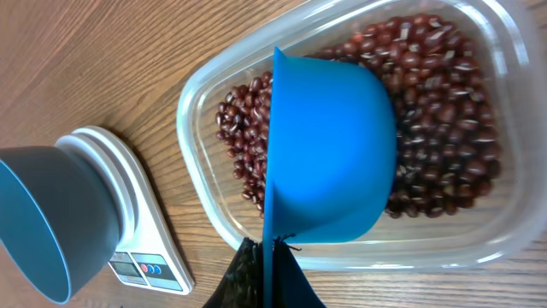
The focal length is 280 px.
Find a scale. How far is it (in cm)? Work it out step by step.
Position in the image: (147, 264)
Edges: (85, 126), (159, 290)
Span in the image = √((159 − 85)² + (290 − 126)²) = 180 px
True span ≈ 21.8 cm
Distance from the camera = focal length × true span / span in the image = 280 × 21.8 / 180 = 33.9 cm
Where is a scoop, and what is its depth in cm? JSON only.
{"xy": [333, 137], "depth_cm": 9.9}
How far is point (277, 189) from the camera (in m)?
0.10
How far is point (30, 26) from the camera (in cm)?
34.3
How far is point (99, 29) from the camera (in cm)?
28.0
